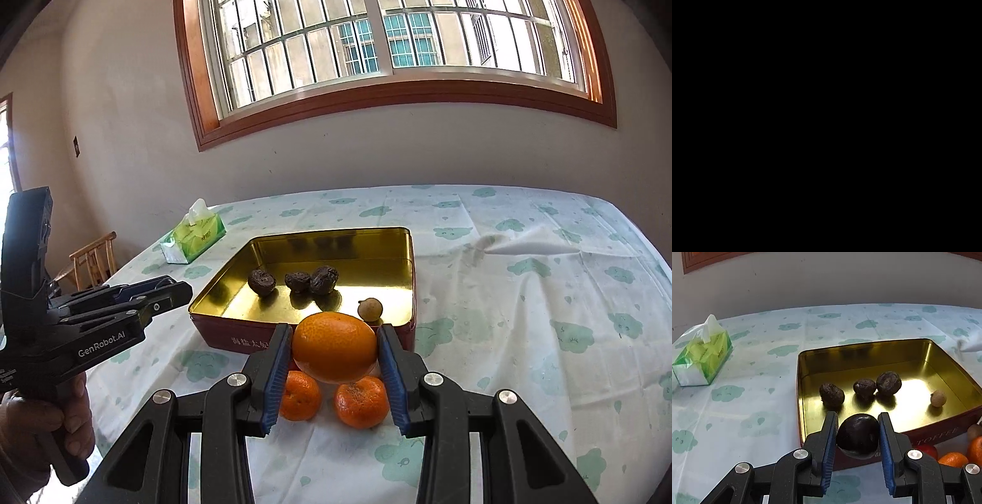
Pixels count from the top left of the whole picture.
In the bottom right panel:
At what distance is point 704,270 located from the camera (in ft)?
2.014

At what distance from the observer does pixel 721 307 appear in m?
0.719

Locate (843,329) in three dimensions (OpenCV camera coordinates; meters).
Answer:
(0.039, -0.120, 0.472)

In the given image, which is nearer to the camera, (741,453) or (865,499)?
(865,499)

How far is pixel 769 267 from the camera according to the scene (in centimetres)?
63.4

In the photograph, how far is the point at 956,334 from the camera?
42.4 cm

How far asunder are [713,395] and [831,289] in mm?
568

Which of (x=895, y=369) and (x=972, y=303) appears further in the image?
(x=972, y=303)

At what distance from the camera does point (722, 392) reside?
31.6 cm

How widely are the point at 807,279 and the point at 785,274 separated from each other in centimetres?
9.0

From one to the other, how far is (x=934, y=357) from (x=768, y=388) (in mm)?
296

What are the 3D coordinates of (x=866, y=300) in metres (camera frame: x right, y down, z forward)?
(0.150, -0.305, 0.707)

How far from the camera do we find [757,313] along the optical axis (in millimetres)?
601

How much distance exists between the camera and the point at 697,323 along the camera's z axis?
754mm

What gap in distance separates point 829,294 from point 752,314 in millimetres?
299

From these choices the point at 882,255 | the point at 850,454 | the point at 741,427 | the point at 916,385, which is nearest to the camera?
the point at 850,454

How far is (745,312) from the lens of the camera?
73.8cm
